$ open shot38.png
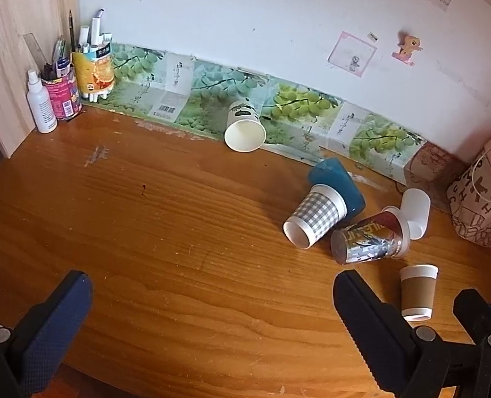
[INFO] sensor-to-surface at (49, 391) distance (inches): 28
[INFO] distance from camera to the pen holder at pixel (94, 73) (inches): 18
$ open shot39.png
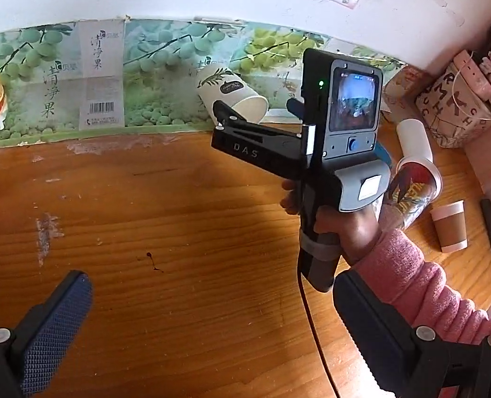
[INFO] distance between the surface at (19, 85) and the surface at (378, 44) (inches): 23
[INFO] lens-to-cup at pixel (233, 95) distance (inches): 13
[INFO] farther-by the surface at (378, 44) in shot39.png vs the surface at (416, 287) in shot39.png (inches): 8
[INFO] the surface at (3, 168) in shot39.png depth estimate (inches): 10
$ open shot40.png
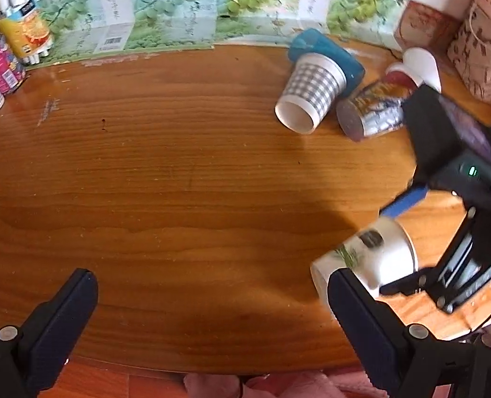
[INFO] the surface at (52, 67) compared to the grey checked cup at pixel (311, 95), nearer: grey checked cup at pixel (311, 95)
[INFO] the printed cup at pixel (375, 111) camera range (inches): 12
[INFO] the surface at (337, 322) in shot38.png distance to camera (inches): 15
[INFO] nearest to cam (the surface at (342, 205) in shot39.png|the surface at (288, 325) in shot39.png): surface at (342, 205) in shot39.png
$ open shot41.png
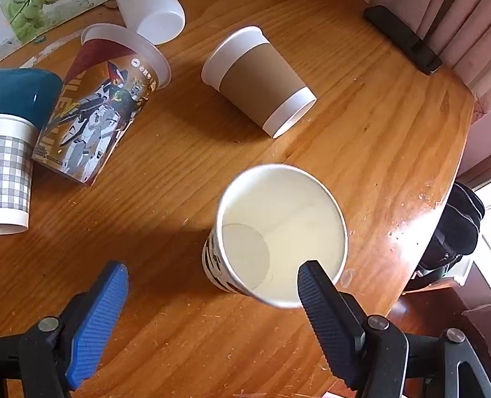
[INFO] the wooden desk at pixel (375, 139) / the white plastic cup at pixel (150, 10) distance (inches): 11
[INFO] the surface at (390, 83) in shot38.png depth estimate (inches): 19
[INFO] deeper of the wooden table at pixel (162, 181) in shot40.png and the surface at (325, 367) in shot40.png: wooden table at pixel (162, 181) in shot40.png
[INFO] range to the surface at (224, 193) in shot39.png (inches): 13
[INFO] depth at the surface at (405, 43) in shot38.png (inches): 16
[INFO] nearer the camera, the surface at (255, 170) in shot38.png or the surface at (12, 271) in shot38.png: surface at (12, 271) in shot38.png
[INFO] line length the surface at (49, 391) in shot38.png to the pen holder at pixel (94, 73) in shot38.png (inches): 43
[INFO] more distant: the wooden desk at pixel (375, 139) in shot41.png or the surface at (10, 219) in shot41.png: wooden desk at pixel (375, 139) in shot41.png
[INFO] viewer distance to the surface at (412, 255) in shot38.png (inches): 19
